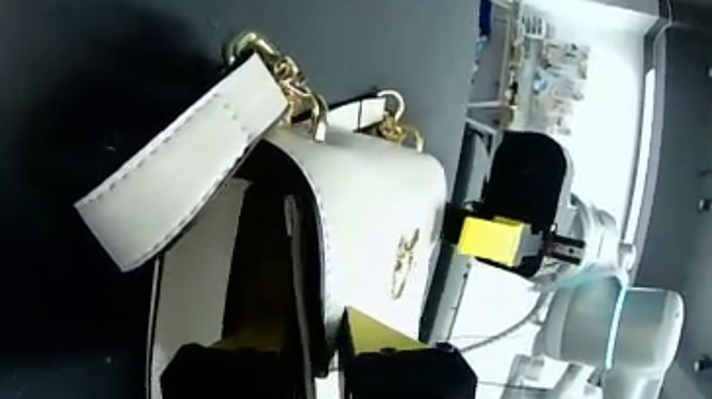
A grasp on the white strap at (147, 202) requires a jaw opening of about 0.6 inches.
